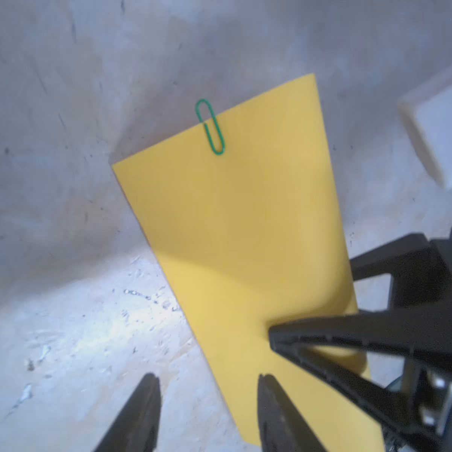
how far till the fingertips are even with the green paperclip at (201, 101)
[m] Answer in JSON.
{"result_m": 0.087}
